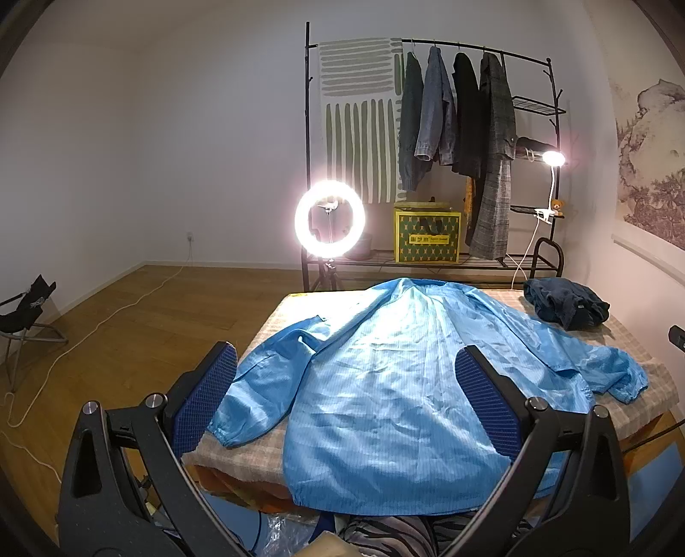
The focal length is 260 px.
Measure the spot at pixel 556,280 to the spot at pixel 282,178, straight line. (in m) Around 1.502 m, point to point.
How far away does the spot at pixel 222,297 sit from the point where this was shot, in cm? I'd say 141.3 cm.
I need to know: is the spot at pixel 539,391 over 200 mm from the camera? Yes.
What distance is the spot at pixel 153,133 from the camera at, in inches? Somewhere near 61.3 in.
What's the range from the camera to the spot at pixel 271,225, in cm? It's roughly 166.1 cm from the lens.
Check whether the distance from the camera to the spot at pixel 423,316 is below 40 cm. No.
